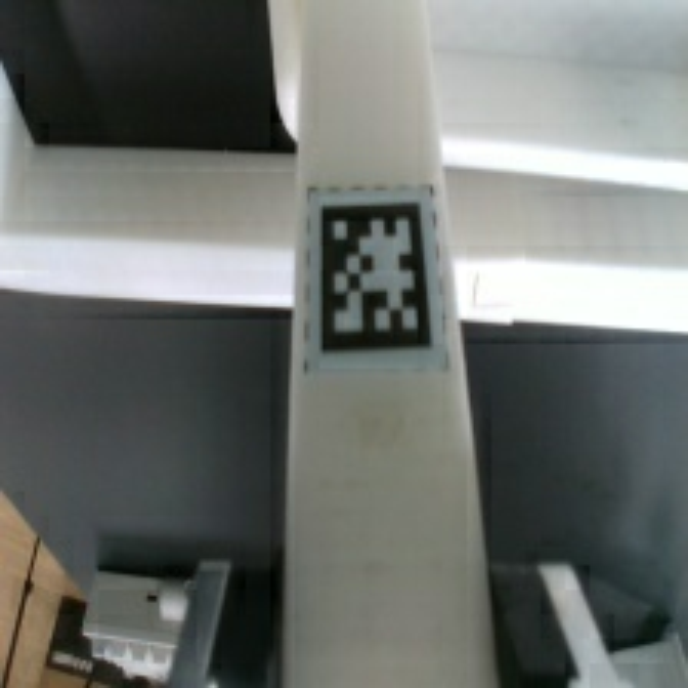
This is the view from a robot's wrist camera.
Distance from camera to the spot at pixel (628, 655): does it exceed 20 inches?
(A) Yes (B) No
B
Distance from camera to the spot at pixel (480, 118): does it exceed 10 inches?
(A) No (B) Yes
A
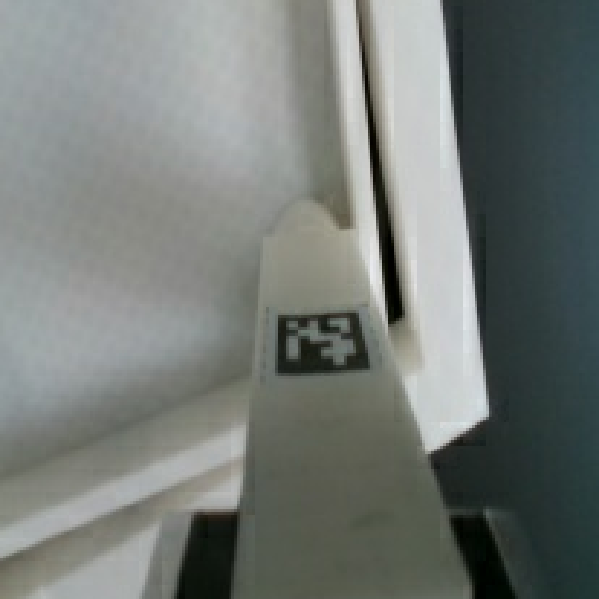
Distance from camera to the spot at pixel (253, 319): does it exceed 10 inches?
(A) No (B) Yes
A
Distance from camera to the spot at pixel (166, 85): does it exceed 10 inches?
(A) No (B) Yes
A
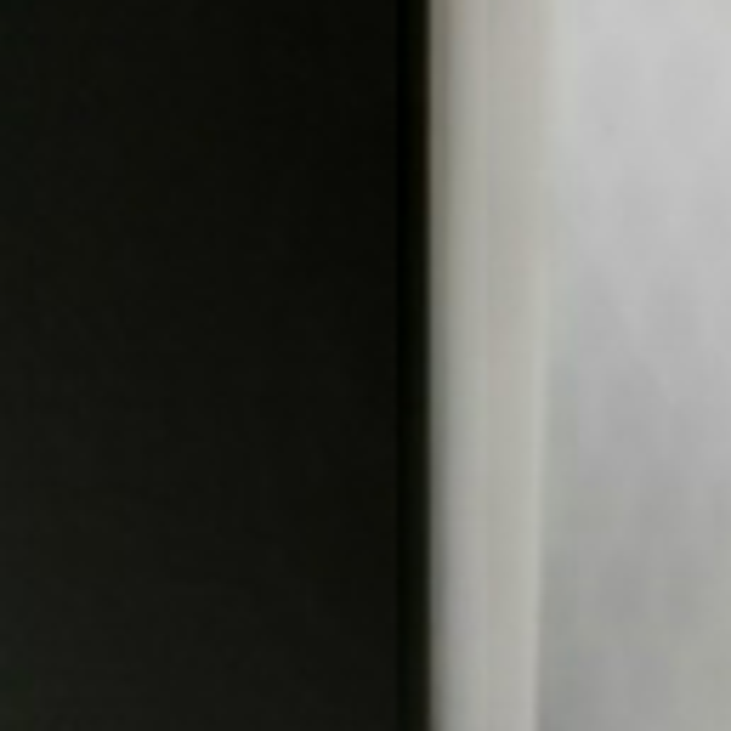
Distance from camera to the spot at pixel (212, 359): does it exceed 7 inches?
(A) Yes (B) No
B
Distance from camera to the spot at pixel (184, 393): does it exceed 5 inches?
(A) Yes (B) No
B
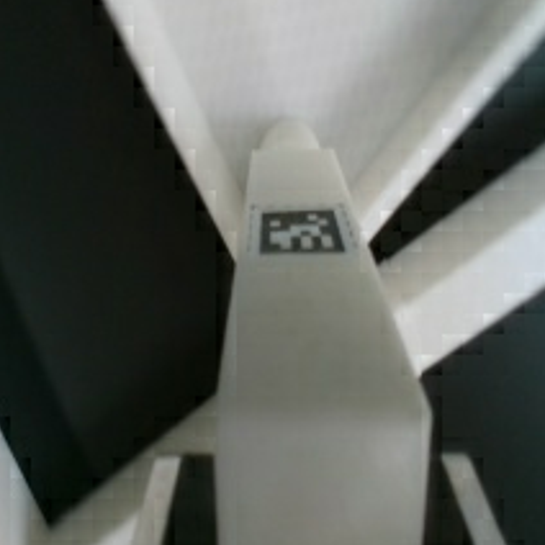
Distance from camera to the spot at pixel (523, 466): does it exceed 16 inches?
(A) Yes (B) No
B
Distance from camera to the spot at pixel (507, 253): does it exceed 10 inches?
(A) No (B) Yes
A
